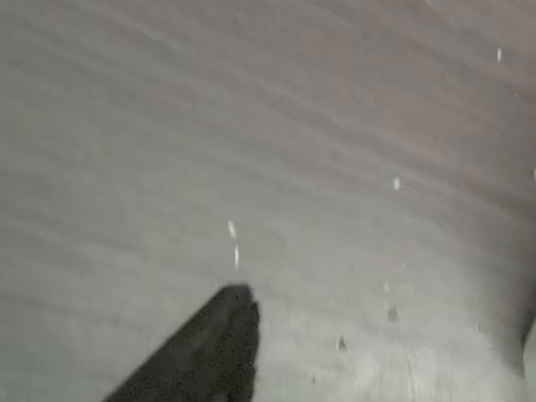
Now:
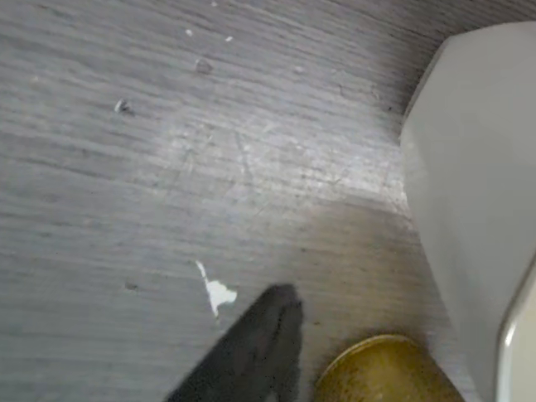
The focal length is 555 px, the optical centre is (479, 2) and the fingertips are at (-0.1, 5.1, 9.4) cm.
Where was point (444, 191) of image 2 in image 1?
out of view
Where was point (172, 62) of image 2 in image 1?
[374, 309]
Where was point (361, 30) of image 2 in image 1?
[495, 280]
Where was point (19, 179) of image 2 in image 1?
[272, 398]
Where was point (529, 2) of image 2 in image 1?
out of view
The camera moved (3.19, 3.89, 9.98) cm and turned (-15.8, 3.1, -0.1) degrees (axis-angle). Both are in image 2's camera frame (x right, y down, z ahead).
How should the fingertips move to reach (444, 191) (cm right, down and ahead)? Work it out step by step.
In image 1: out of view, so can't triangulate
Depth by eye ≈ 13.3 cm
Right of the camera ≈ -0.9 cm
Down from the camera ≈ 4.2 cm
From the fingertips = (right, down, depth) − fingertips = (-0.9, 4.2, 13.3) − (-0.1, 5.1, 9.4) = (-0.8, -0.9, 3.9) cm
If I closed now, would that point be between the fingertips? no
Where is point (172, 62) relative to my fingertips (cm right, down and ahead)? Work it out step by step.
In image 1: (374, 309)
Lens distortion: small
With the camera's turn undone = (374, 309) rotated by (15.8, -3.1, 0.1) degrees = (354, 134)
Disparity in x = 354 − 172 = 182 px
Pixels from centre = 354 − 479 = -125 px
Depth = (focal length × move right − pixels from centre × move ahead) ÷ disparity = (555 × 3.19 − (-125) × 9.98) ÷ 182 = (1770.45 − (-1247.5)) ÷ 182 = 3017.95 ÷ 182 = 16.6 cm
Right of the camera = (x − centre x) × depth ÷ focal length = (172 − 479) × 16.6 ÷ 555 = -9.2 cm
Down from the camera = (y − centre y) × depth ÷ focal length = (62 − 2) × 16.6 ÷ 555 = 1.8 cm
From the fingertips = (right, down, depth) − fingertips = (-9.2, 1.8, 16.6) − (-0.1, 5.1, 9.4) = (-9.1, -3.3, 7.2) cm
If I closed now, would that point be between the fingertips? no
